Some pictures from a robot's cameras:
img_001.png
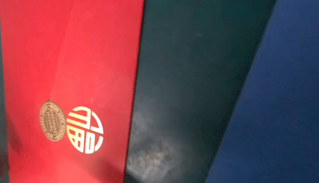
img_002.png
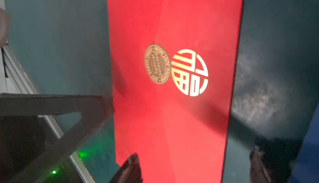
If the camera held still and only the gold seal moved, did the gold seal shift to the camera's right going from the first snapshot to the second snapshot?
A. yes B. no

A. yes

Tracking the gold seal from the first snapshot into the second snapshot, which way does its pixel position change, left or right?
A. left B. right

B. right

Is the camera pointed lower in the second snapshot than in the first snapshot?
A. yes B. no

A. yes

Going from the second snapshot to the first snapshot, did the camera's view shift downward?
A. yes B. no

B. no

